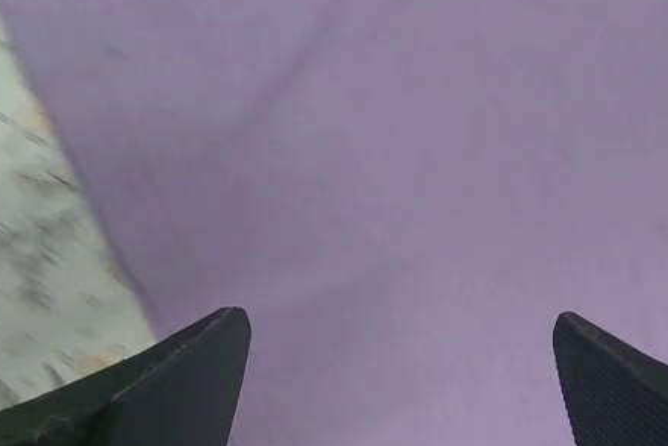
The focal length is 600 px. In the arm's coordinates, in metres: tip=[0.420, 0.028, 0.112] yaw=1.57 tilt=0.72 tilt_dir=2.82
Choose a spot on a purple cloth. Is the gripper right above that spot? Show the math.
Purple cloth: at (408, 120)
Where the gripper would land: (335, 248)
Error right in the image ≈ 0.029 m
Error up in the image ≈ 0.050 m
Image right, in the arm's axes = (cos(yaw), sin(yaw)) = (cos(1.57), sin(1.57)) = (0.001, 1.000)
Image up, in the arm's axes = (-sin(yaw), cos(yaw)) = (-1.000, 0.001)
Move = error right × image right + error up × image up = 0.029 × (0.001, 1.000) + 0.050 × (-1.000, 0.001) = (-0.050, 0.029) m
New position = tip + move = (0.420, 0.028) + (-0.050, 0.029) = (0.370, 0.057) m
Distance to move = √((-0.050)² + 0.029²) = 0.058 m
Lined up (within 0.02 m)? 0.058 ≥ 0.02, so no
